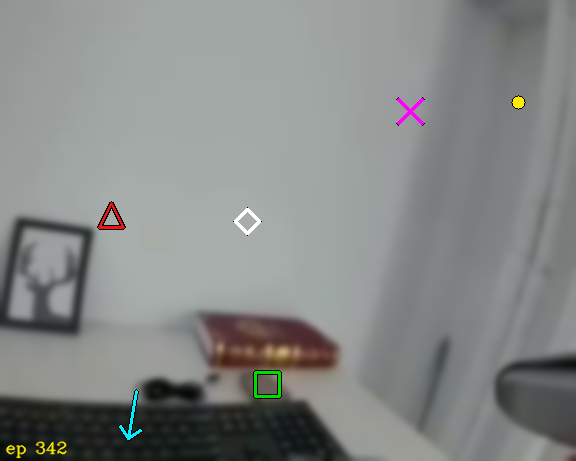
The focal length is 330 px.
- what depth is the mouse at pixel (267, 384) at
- 48.9cm.
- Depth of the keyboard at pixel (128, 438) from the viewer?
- 28.4cm.
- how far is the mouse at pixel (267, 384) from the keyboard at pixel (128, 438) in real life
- 24.9cm.
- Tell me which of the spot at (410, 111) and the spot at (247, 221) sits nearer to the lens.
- The spot at (247, 221).
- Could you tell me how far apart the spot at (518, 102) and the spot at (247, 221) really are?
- 97.3cm.
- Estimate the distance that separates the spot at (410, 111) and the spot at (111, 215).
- 79.3cm.
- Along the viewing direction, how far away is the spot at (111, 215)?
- 62.4cm.
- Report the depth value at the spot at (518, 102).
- 93.7cm.
